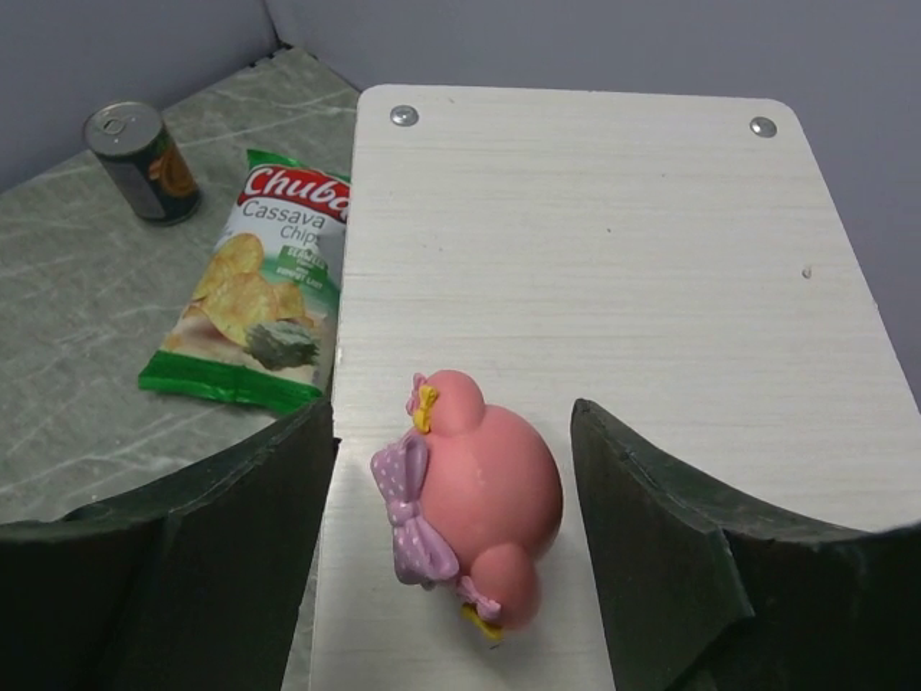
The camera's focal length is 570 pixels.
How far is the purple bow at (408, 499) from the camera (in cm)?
11.8
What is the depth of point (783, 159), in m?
0.244
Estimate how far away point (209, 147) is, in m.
0.684
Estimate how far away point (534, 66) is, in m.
0.498
